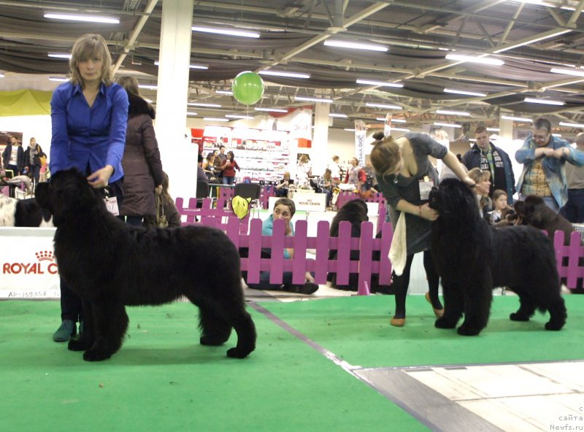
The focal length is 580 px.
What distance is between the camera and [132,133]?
389 cm

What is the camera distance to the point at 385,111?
106ft

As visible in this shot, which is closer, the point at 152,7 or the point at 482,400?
the point at 482,400

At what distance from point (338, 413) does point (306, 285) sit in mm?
3215

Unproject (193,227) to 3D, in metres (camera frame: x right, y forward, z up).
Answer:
(-0.54, 3.16, -0.06)

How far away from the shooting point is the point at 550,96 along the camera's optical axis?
2139 cm

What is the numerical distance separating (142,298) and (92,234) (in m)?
0.42

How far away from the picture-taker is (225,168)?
1842cm

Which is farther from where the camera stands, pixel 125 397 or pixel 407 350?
pixel 407 350

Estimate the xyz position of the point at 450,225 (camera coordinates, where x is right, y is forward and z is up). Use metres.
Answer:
(1.07, 3.88, -0.06)

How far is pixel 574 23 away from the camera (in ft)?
42.0

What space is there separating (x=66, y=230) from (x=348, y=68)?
1895cm

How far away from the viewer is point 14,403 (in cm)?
240

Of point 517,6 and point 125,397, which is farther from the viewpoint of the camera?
point 517,6

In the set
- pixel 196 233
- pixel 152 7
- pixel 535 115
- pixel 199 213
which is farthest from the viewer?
pixel 535 115

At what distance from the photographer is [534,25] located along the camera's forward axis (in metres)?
15.2

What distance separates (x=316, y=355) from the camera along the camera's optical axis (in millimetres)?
3389

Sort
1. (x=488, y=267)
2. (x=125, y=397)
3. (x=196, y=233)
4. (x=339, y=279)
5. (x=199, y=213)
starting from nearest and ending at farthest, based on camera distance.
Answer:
(x=125, y=397), (x=196, y=233), (x=488, y=267), (x=339, y=279), (x=199, y=213)

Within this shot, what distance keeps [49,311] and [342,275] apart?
2.64 meters

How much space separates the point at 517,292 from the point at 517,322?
0.87 feet

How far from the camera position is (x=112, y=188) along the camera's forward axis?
11.1ft

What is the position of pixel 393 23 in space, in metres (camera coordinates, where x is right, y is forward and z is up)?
(2.77, 15.80, 5.27)

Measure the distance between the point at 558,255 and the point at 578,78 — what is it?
45.8 ft
